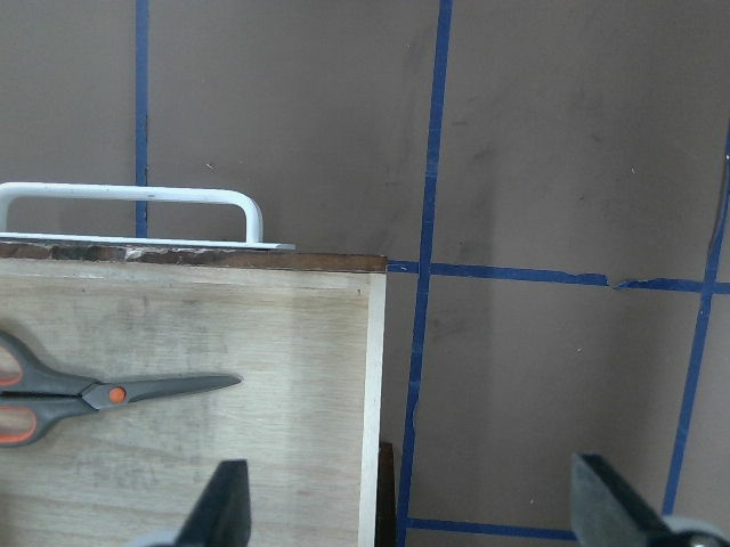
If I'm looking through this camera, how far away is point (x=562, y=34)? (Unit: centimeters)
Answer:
About 40.8 cm from the camera.
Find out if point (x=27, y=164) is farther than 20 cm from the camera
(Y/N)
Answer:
Y
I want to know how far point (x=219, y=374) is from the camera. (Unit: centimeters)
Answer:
It's roughly 34.6 cm from the lens.
